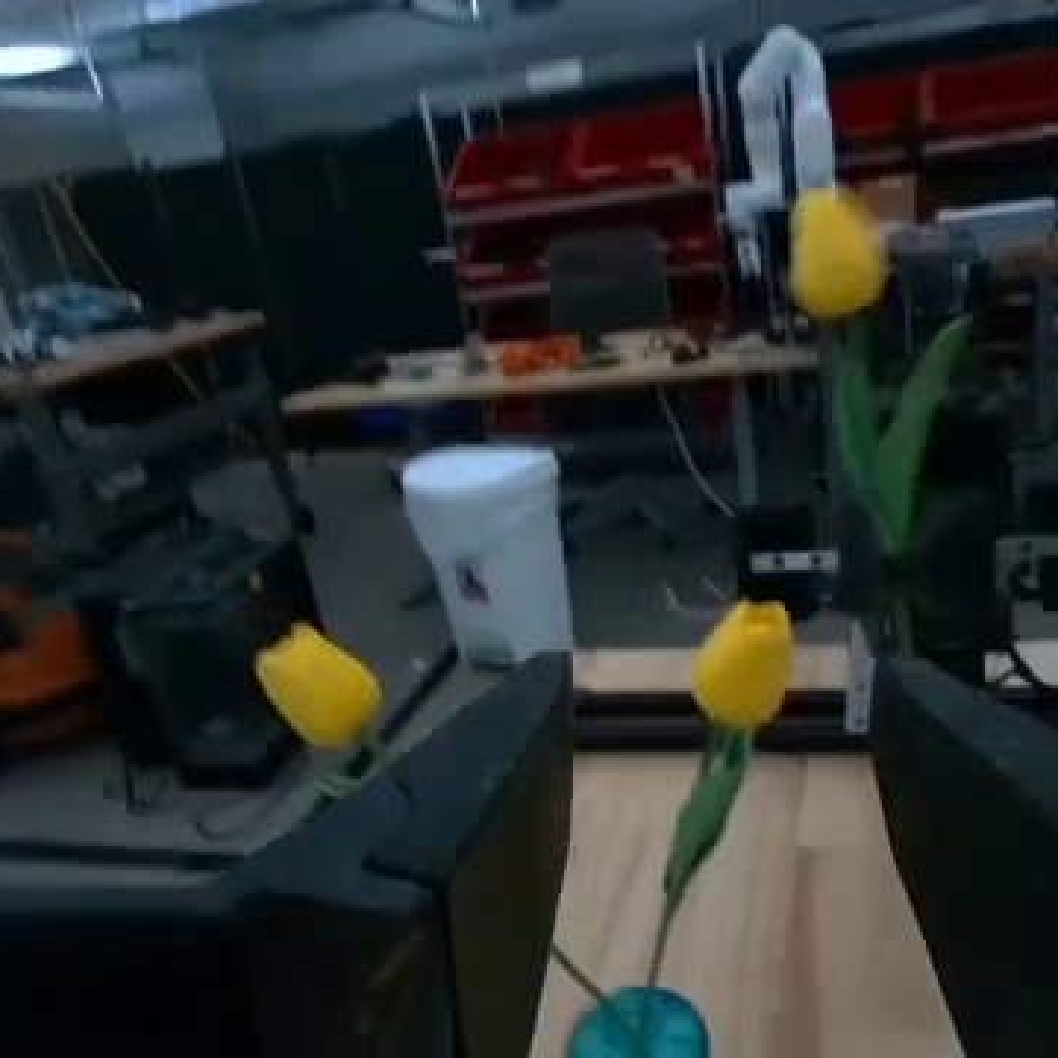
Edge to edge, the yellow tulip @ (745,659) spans 3.3 centimetres.
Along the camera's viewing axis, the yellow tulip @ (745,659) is 32.2 centimetres out.
